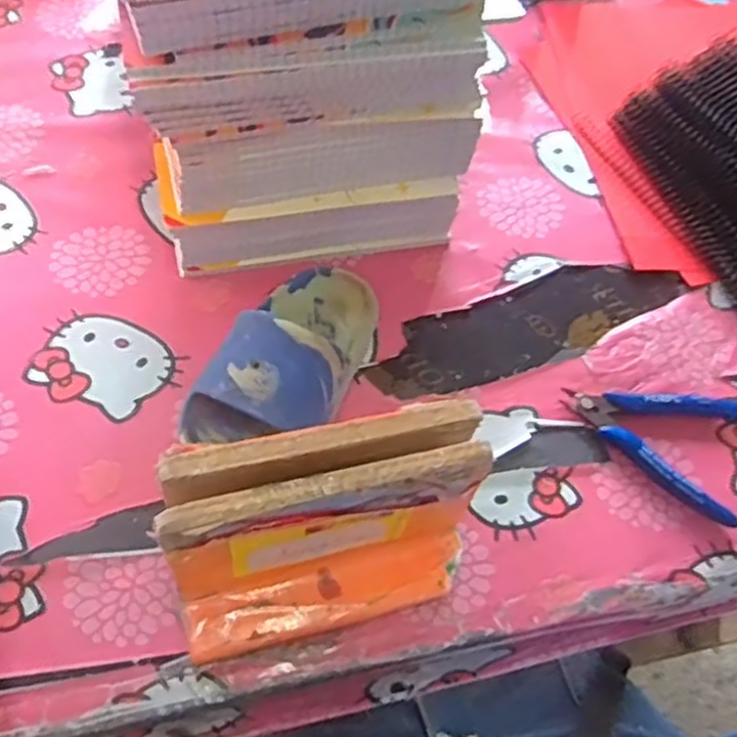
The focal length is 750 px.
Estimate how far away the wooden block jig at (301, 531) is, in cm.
38.6
